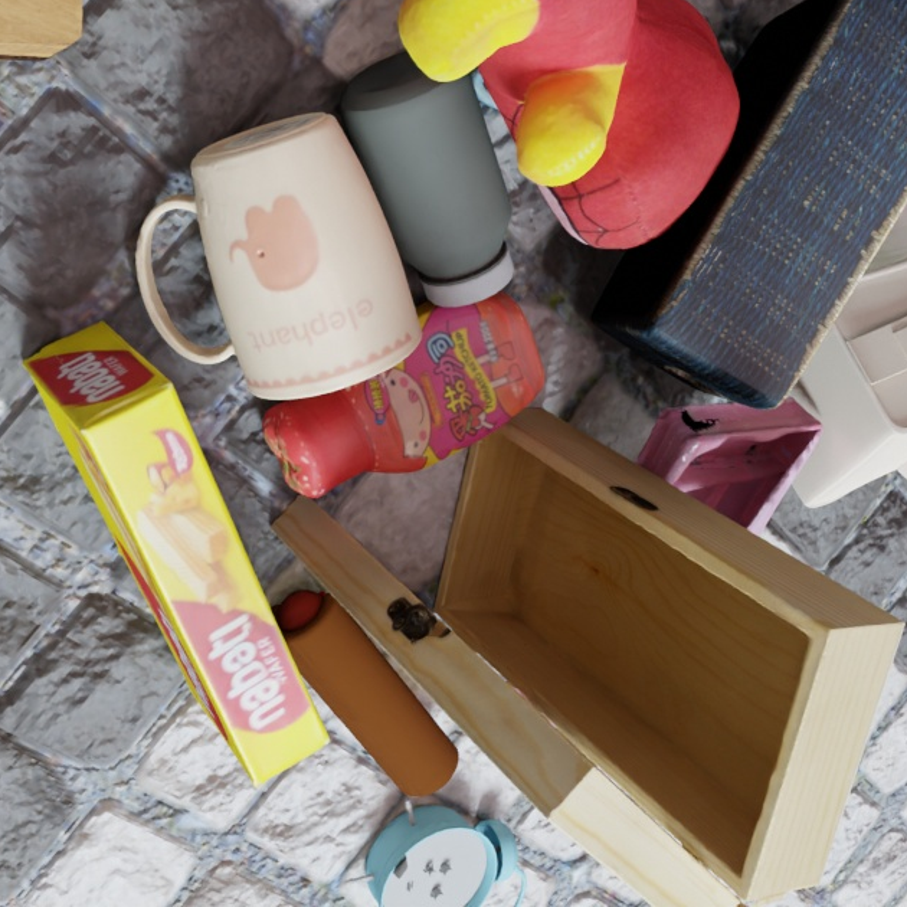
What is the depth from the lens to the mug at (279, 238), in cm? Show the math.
Edge pixels: (221, 140), (318, 396)
Physical span across the view ~ 11.7 cm
Span in pixels = sqrt((318 - 221)**2 + (396 - 140)**2) = 274 px
Focal length ~ 1320 px
Distance = focal length * physical span / span in pixels = 1320 * 11.7 / 274 = 56.4 cm
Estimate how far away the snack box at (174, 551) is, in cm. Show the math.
Edge pixels: (77, 333), (295, 766)
Physical span across the view ~ 21.3 cm
Span in pixels = sqrt((295 - 77)**2 + (766 - 333)**2) = 485 px
Distance = focal length * physical span / span in pixels = 1320 * 21.3 / 485 = 58.0 cm
